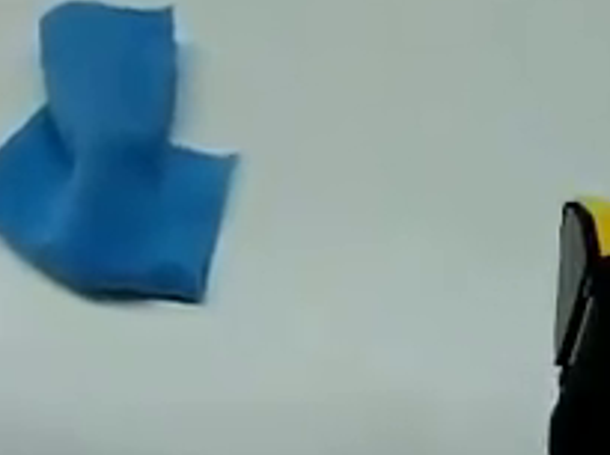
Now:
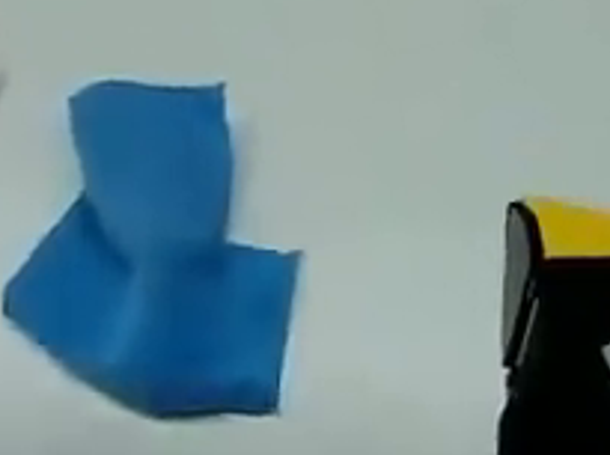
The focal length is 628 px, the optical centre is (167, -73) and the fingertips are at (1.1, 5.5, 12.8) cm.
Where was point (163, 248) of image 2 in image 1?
[103, 144]
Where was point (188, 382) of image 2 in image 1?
[117, 263]
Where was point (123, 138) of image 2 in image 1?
[81, 50]
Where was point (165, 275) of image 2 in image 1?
[102, 168]
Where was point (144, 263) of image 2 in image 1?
[85, 157]
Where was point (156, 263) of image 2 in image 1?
[95, 157]
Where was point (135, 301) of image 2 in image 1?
[74, 191]
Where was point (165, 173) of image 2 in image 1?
[114, 81]
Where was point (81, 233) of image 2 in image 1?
[41, 137]
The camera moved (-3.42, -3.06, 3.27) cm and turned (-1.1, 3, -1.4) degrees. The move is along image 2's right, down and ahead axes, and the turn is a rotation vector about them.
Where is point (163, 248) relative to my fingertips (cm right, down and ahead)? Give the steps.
In image 1: (103, 144)
Lens distortion: too large to triangulate
Depth ≈ 18.4 cm
Right of the camera ≈ -0.1 cm
Down from the camera ≈ 10.4 cm
From the fingertips = (right, down, depth) − fingertips = (-0.1, 10.4, 18.4) − (1.1, 5.5, 12.8) = (-1.2, 4.9, 5.6) cm
Would closing now pinch that exact spot? no
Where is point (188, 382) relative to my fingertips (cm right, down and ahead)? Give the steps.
In image 1: (117, 263)
Lens distortion: too large to triangulate
Depth ≈ 15.4 cm
Right of the camera ≈ 0.6 cm
Down from the camera ≈ 13.8 cm
From the fingertips = (right, down, depth) − fingertips = (0.6, 13.8, 15.4) − (1.1, 5.5, 12.8) = (-0.5, 8.3, 2.6) cm
Would closing now pinch that exact spot? no
